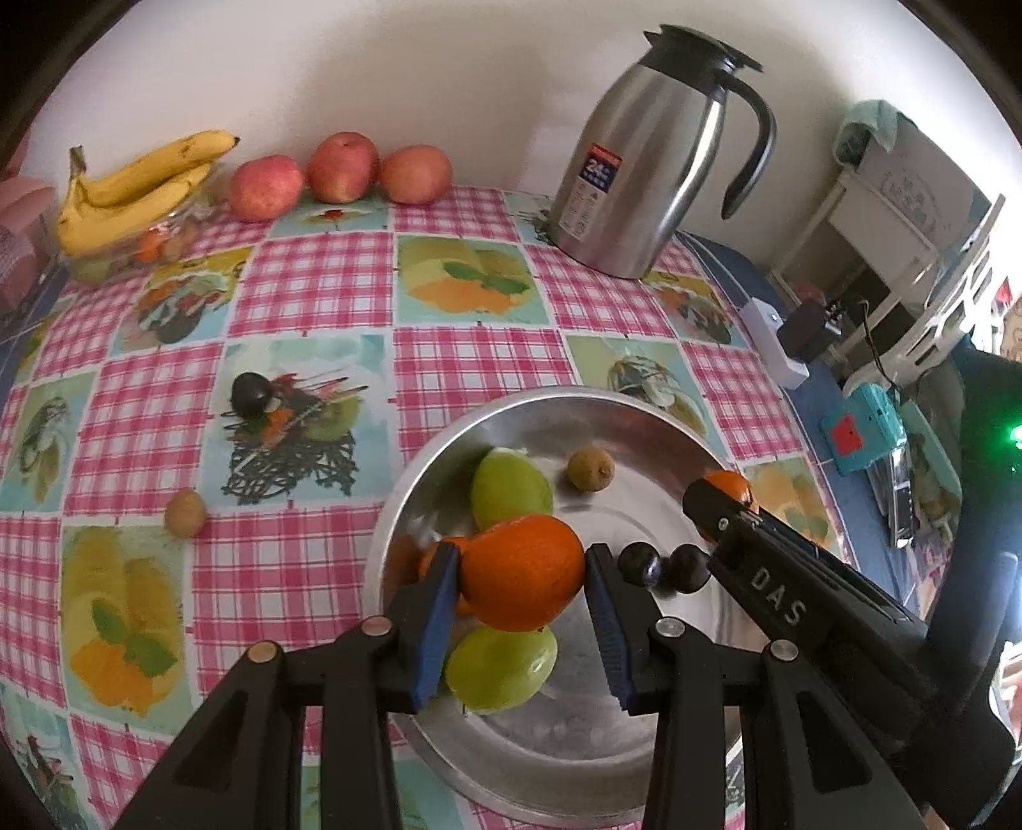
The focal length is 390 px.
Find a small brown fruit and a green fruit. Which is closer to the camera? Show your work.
Small brown fruit: at (591, 468), depth ≈ 21.2 cm
Green fruit: at (509, 485), depth ≈ 18.2 cm
Compare the depths: 18.2 < 21.2
Closer to the camera: green fruit
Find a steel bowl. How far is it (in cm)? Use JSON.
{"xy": [566, 759], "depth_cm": 14.9}
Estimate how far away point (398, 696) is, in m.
0.063
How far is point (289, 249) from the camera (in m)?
0.261
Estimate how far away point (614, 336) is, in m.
0.306
